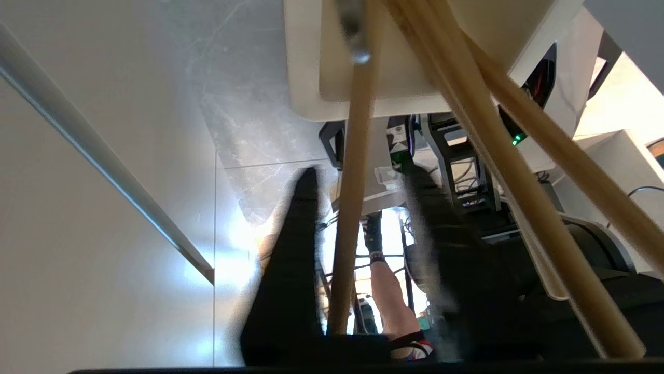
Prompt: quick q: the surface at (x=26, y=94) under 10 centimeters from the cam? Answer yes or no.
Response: no

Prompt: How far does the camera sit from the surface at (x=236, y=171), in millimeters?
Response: 1138 millimeters

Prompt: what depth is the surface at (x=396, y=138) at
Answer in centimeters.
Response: 76.0 centimeters

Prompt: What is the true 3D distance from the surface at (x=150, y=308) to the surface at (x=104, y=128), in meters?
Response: 0.214 meters

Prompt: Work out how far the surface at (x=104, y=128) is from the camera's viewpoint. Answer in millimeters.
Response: 349 millimeters

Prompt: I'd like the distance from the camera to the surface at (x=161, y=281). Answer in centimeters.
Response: 44.6 centimeters

